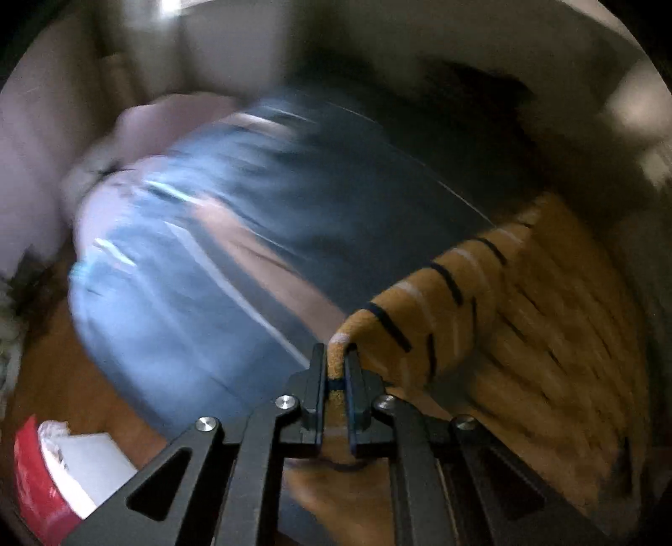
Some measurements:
Need depth of the blue sheet at pixel (202, 252) from the camera. 8.1in, roughly.
What's the distance from my viewpoint to the spot at (124, 383)? It's 6.0in away.
Between the blue sheet at pixel (202, 252) and the yellow garment at pixel (525, 303), what's the distance? approx 11.6in
Tell me how far into the scene the yellow garment at pixel (525, 303) sits, measured from the camera. 7.5in.
Estimate how far from the lens the spot at (253, 133) is. I'd estimate 10.1in.
What distance separates the spot at (326, 335) from the camera? Approximately 7.5in.
what is the distance from camera to the spot at (357, 174) minus the distance to the spot at (127, 346) Estimated 3.3in.
For the log: distance between the spot at (522, 197) and the spot at (357, 174)? Around 8.9in, point to point.
